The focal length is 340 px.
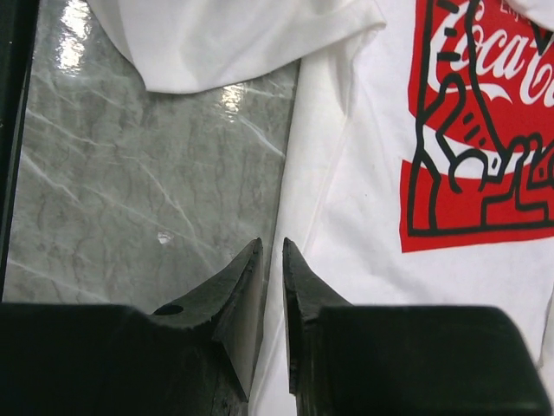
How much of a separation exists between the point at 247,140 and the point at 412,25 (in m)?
0.142

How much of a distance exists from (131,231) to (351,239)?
0.143 meters

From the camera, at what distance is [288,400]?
244 mm

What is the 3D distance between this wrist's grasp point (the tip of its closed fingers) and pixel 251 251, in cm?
2.2

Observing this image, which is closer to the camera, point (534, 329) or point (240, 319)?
point (240, 319)

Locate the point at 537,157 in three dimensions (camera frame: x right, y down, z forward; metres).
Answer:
(0.226, -0.044, 0.300)

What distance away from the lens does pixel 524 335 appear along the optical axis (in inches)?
13.13

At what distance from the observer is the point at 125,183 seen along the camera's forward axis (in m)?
0.184

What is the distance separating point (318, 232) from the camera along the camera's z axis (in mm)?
231

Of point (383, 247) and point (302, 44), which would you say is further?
point (383, 247)

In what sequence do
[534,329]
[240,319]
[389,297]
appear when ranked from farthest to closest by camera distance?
[534,329] > [389,297] > [240,319]

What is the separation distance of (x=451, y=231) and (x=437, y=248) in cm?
1.9

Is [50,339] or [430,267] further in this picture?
[430,267]

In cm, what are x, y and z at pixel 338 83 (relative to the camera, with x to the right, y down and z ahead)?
(3.4, -7.7, 21.5)

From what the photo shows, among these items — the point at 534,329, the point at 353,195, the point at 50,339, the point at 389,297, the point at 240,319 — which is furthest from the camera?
the point at 534,329

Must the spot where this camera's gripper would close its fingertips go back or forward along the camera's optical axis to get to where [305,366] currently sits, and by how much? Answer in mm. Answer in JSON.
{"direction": "back", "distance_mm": 96}

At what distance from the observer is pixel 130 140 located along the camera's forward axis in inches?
7.12

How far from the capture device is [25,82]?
161 millimetres

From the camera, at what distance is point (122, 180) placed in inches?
7.19

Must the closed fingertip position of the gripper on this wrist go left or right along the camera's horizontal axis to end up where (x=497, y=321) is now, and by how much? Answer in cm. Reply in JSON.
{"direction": "right", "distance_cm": 2.6}

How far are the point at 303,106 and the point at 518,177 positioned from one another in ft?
0.703

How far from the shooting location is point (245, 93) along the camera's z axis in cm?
20.0

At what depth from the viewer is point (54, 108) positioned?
0.166 metres

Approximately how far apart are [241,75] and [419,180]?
0.493 feet

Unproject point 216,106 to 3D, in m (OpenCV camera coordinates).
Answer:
(-0.038, -0.057, 0.195)

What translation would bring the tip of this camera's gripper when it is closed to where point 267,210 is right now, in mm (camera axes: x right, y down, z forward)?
(-5, -16, 67)

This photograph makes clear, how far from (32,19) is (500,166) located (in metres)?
0.331
